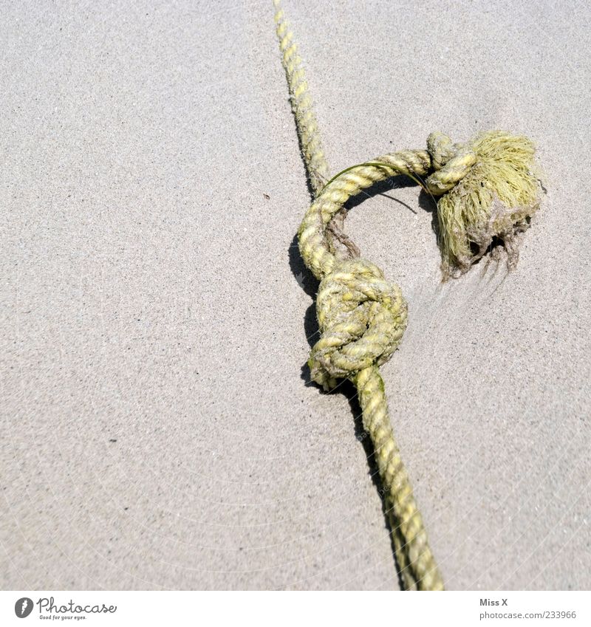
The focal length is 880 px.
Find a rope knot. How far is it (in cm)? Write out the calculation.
Position in the image: (355, 320)
Endpoints: (327, 390), (374, 264)
Span in pixels = √((374 - 327)² + (390 - 264)²) = 134 px
True span ≈ 11.0 cm
Distance from the camera = focal length · true span / span in pixels = 880 · 11.0 / 134 = 72.2 cm
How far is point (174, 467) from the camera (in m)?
0.707
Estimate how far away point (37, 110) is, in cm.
90.7
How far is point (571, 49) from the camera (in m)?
0.925
